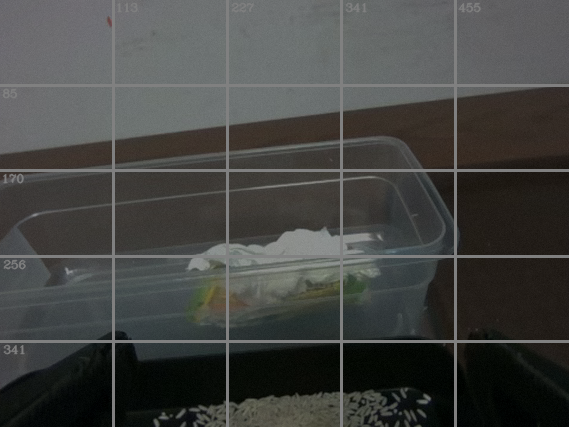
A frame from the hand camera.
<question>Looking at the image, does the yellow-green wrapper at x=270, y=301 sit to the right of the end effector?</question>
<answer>No.</answer>
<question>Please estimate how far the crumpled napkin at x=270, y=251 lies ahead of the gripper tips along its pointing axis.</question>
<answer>178 mm or so.</answer>
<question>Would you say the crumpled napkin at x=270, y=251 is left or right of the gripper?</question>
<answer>Should be left.</answer>
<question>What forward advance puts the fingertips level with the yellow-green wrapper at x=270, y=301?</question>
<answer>About 100 mm, forward only.</answer>
